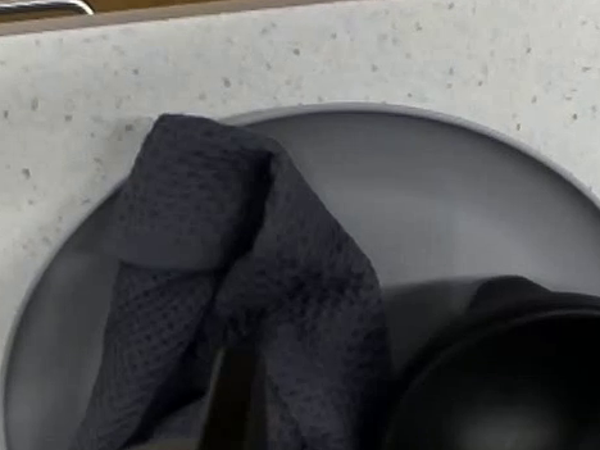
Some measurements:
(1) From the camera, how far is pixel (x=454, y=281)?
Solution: about 358 mm
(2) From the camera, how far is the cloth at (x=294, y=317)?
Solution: about 325 mm
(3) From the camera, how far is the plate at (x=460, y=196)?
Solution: about 346 mm
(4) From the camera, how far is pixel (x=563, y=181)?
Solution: about 342 mm
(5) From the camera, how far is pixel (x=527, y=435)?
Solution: about 354 mm
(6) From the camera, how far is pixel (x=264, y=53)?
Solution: about 328 mm
